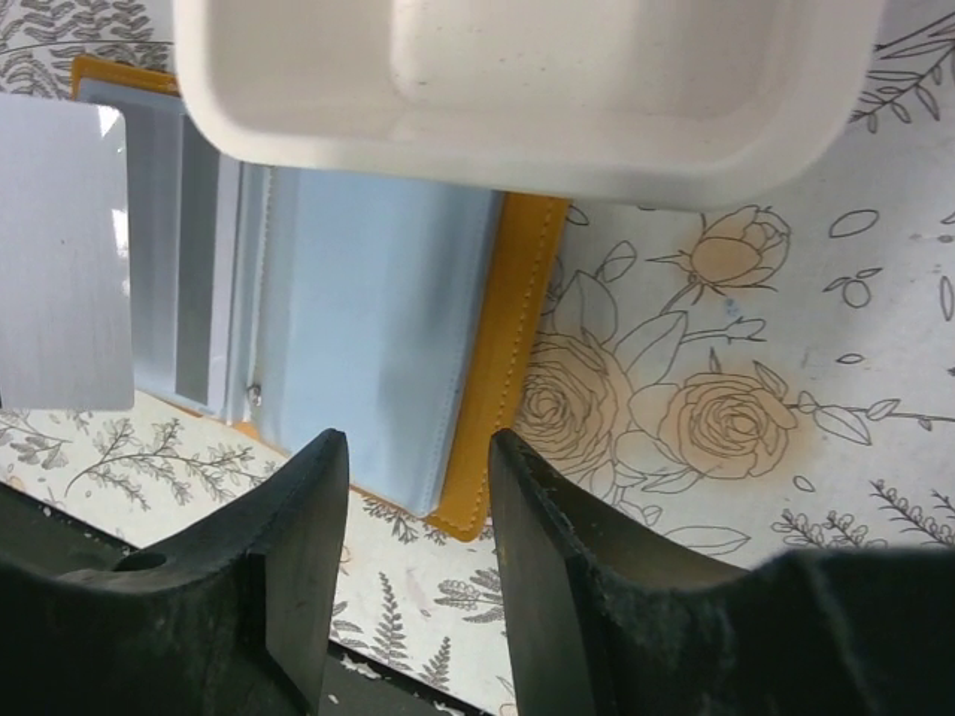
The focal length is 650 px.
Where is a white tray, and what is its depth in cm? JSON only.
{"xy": [658, 103], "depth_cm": 12.9}
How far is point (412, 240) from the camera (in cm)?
15.8
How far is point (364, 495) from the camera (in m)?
0.199
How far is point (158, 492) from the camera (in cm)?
24.4
